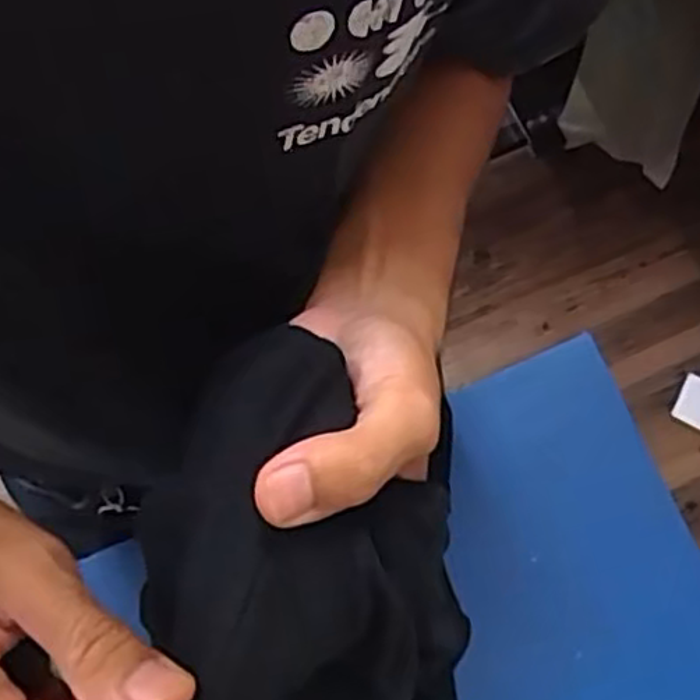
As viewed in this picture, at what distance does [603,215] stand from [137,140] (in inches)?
58.31

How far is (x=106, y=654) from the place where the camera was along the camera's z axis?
0.234 m

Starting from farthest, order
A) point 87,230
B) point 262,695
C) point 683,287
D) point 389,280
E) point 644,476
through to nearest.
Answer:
point 683,287, point 644,476, point 87,230, point 389,280, point 262,695

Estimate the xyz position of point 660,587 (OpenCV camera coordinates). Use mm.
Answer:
(246, 188, 709)

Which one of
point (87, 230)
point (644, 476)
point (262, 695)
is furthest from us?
point (644, 476)

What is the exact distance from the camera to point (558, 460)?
734 mm

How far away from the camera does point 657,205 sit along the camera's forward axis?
5.524 feet

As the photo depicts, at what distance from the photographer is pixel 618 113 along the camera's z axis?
140.8 cm

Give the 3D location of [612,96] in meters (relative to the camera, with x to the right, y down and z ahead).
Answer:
(0.420, -0.404, 1.401)

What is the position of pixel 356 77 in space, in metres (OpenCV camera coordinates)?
(0.002, -0.095, 0.306)

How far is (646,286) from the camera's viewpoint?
165.9cm

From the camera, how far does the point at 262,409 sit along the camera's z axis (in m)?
0.262

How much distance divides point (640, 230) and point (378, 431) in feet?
5.119

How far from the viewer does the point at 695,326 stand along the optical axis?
5.364 ft

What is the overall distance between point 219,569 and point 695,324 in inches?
61.09

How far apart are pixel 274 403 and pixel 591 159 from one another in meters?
1.615

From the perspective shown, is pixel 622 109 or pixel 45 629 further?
pixel 622 109

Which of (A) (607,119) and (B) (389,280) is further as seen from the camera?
(A) (607,119)

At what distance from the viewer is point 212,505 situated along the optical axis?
0.253 metres

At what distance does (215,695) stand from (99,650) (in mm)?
32

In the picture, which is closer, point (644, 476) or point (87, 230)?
point (87, 230)

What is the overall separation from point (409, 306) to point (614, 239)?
1471 millimetres

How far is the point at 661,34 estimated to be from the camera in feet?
4.512
